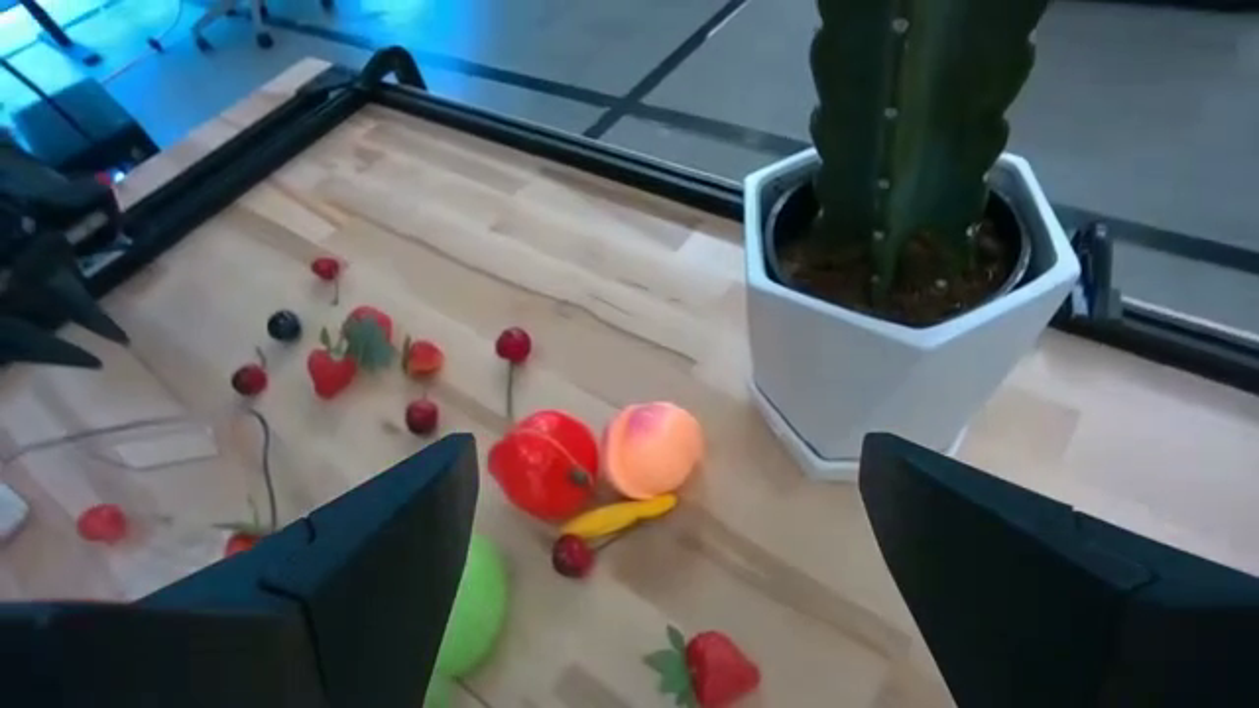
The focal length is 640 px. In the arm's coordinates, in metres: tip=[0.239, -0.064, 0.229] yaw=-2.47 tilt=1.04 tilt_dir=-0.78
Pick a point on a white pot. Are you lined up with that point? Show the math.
White pot: pixel (905, 295)
Where the gripper would land if it went straight down: (758, 705)
Gap right in the picture ≈ 0.085 m
Gap up in the picture ≈ 0.134 m
Picture right, in the arm's axes = (cos(yaw), sin(yaw)) = (cos(-2.47), sin(-2.47)) = (-0.783, -0.622)
Picture up, in the arm's axes = (-sin(yaw), cos(yaw)) = (0.622, -0.783)
Move = gap right × picture right + gap up × picture up = 0.085 × (-0.783, -0.622) + 0.134 × (0.622, -0.783) = (0.017, -0.158) m
Goal = tip + move = (0.239, -0.064) + (0.017, -0.158) = (0.256, -0.222) m
Distance to move = √(0.017² + (-0.158)²) = 0.159 m
Lined up (within 0.02 m)? 0.159 ≥ 0.02, so no
